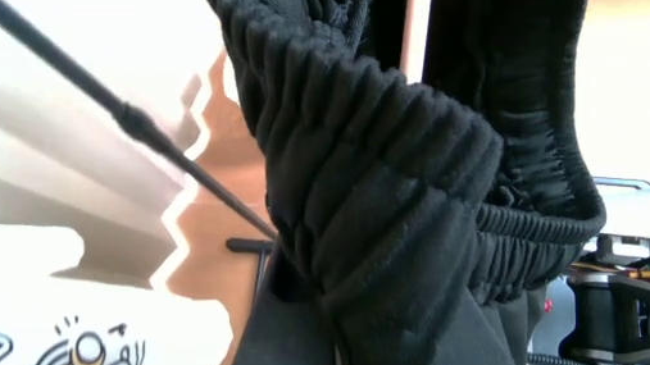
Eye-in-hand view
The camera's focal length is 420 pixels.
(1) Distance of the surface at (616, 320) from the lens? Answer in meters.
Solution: Around 0.844 meters.
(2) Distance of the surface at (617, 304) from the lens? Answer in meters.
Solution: Around 0.852 meters.
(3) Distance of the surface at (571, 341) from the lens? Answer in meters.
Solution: Around 0.847 meters.
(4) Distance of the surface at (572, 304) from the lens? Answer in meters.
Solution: Around 0.849 meters.
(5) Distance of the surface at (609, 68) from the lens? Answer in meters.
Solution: Around 1.269 meters.
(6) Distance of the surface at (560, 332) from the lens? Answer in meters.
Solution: Around 0.844 meters.
